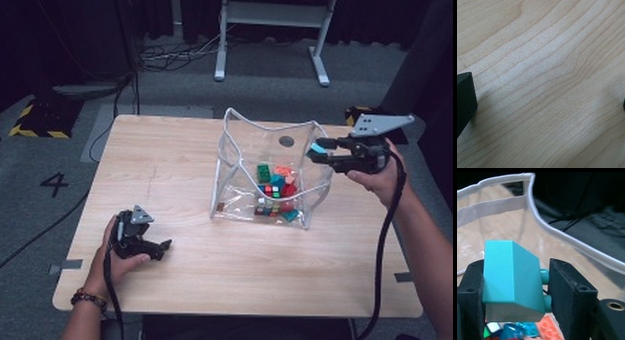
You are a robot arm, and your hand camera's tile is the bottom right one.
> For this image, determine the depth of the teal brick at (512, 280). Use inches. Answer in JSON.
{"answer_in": 3.3}
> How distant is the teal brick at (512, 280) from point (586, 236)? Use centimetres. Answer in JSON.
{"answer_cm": 170.8}
